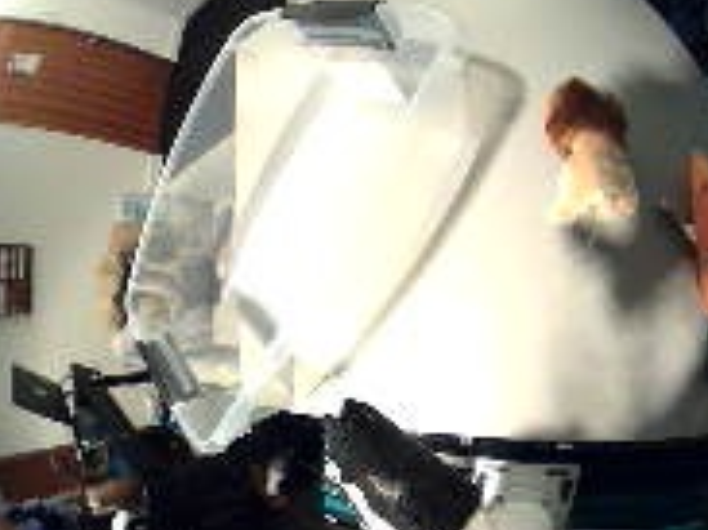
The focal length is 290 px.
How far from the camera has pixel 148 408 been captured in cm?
193.7

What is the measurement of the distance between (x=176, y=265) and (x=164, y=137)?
9.579 feet

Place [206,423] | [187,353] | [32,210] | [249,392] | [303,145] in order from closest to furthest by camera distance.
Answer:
[249,392], [206,423], [187,353], [303,145], [32,210]

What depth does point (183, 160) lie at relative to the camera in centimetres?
33.9

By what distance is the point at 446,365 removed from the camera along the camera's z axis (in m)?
0.317

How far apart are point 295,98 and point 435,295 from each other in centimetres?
32.0

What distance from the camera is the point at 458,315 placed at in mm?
322

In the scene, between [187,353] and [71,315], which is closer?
[187,353]

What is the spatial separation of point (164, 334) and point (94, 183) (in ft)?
8.531

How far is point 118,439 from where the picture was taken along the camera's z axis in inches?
23.09

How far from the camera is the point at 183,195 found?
36.5 centimetres

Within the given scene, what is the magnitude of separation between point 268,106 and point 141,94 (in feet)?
10.562

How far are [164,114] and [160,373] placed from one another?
10.998 feet

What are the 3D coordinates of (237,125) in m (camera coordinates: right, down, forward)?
(-0.146, -0.195, 0.366)

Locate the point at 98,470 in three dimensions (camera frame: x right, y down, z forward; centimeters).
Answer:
(-94.1, 73.8, 63.3)

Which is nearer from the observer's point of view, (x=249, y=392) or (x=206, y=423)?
(x=249, y=392)

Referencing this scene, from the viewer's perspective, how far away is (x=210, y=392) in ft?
1.016

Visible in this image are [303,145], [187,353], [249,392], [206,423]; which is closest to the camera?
[249,392]

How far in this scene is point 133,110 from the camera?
2.271 meters

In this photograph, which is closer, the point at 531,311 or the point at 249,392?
the point at 249,392

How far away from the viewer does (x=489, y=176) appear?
0.328 metres

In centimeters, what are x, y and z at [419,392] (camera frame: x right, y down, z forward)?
(8.3, 14.6, 32.5)

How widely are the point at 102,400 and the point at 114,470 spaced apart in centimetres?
28.3
